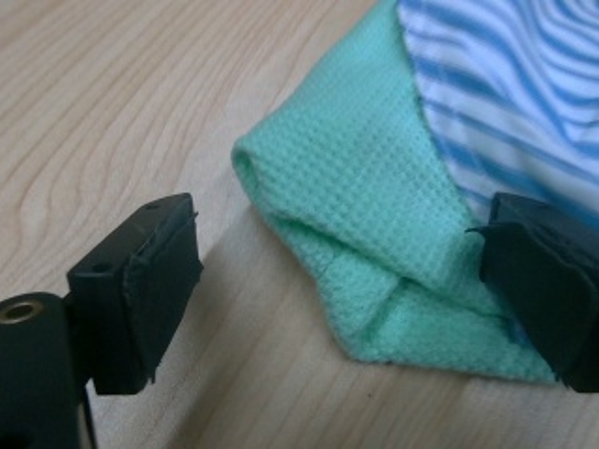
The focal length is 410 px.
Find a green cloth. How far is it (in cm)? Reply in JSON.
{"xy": [349, 188], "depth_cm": 9.1}
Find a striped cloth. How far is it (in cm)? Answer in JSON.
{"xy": [564, 81], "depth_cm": 12.0}
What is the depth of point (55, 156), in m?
0.117
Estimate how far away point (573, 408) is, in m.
0.096
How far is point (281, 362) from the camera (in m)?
0.098
